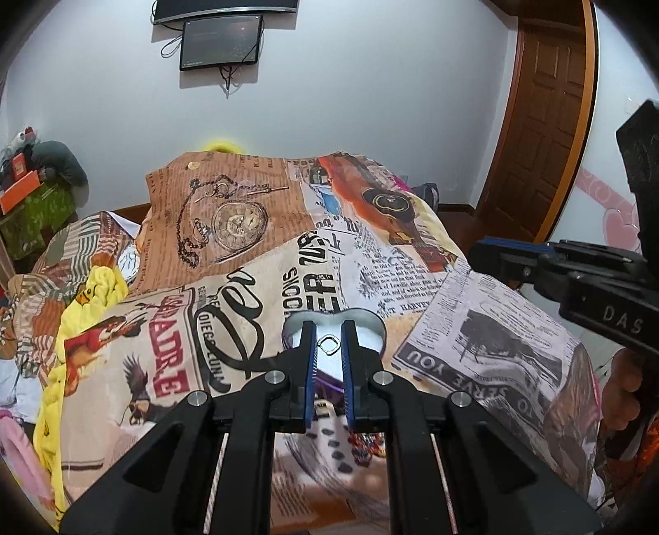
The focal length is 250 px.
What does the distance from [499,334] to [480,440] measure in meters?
0.290

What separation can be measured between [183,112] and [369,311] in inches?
53.74

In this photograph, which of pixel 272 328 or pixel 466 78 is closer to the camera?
pixel 272 328

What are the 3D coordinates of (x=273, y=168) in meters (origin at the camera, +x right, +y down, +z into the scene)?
(-0.173, -0.297, 0.724)

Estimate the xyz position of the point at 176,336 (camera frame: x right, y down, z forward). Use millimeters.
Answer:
(-169, 79, 235)

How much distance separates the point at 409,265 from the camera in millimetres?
376

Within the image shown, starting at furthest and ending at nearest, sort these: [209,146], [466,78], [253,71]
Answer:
[466,78]
[209,146]
[253,71]

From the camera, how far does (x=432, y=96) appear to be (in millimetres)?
1313

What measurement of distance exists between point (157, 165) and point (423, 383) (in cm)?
152.5

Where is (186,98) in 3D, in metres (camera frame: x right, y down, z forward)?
(-0.735, -0.857, 0.933)

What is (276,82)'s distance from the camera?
1.049 metres

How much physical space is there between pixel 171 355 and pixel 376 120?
5.153ft

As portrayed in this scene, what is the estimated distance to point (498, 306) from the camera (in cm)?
30.9

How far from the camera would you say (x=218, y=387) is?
0.216 m

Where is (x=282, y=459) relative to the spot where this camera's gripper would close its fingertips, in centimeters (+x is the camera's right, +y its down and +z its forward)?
(-3.6, 11.3, 1.7)

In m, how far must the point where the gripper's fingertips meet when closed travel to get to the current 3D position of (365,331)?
0.130

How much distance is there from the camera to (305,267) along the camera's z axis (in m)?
0.335

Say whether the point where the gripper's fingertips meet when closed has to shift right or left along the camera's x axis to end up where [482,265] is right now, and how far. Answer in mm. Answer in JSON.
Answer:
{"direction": "right", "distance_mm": 87}

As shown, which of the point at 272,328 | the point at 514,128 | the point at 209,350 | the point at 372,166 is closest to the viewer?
the point at 209,350

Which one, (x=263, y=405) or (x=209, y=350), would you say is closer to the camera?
(x=263, y=405)

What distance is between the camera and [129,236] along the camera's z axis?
678 mm

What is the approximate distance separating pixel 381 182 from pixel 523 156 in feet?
5.220

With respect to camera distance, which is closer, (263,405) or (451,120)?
(263,405)

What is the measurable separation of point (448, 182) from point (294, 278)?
1.955 m

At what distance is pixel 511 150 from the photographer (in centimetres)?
147.6

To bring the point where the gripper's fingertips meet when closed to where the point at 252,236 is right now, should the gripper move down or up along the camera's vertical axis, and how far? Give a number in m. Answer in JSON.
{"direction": "up", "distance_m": 0.096}

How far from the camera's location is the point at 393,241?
1.926 feet
